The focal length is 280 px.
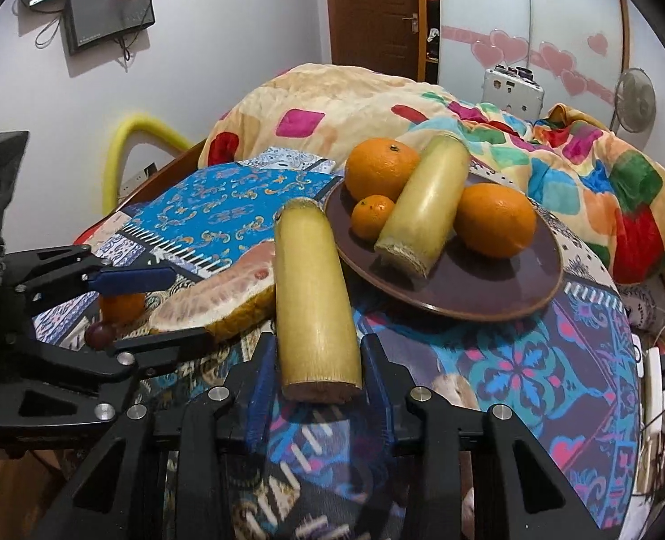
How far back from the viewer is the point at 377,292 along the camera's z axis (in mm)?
171

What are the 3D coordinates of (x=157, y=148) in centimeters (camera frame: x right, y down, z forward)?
(-81.9, -58.7, 103.5)

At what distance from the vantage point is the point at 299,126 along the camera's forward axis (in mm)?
492

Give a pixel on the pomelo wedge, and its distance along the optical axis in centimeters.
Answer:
(217, 296), 14.7 centimeters

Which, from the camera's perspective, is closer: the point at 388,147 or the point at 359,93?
the point at 388,147

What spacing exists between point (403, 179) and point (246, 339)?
0.15 meters

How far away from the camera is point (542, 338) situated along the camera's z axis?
0.14 m

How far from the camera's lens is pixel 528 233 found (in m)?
0.15

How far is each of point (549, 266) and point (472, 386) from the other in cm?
11.2

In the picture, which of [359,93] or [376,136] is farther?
[359,93]

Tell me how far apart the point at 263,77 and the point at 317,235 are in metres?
1.97

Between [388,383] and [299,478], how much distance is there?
6.4 cm

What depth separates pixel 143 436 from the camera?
5.1 cm

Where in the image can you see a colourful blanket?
(571, 171)

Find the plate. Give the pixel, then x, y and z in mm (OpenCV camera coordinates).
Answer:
(481, 287), at (98, 11, 163)

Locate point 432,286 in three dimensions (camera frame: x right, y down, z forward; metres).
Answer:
(0.062, 0.010, 0.163)

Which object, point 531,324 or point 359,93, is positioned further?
point 359,93

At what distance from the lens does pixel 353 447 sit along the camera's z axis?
107mm

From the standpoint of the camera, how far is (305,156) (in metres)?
0.42

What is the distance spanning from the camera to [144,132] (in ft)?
3.02
